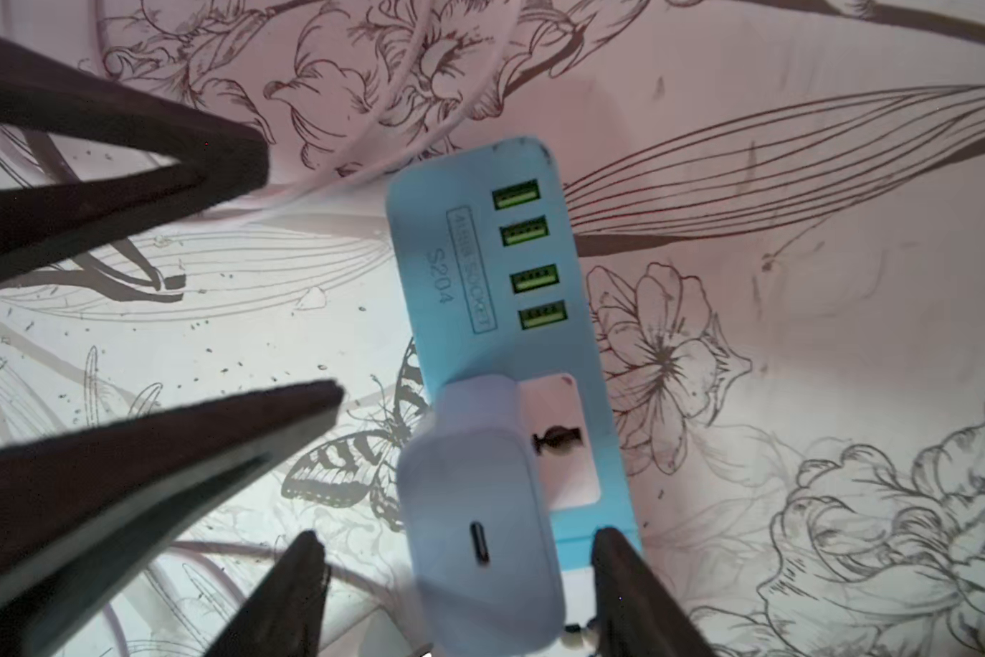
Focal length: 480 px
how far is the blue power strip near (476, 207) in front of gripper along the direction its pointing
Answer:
2.6 in
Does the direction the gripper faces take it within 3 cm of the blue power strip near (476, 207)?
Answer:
no
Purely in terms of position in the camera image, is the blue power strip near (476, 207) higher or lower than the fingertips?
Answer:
higher
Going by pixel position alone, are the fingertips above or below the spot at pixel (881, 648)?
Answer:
above
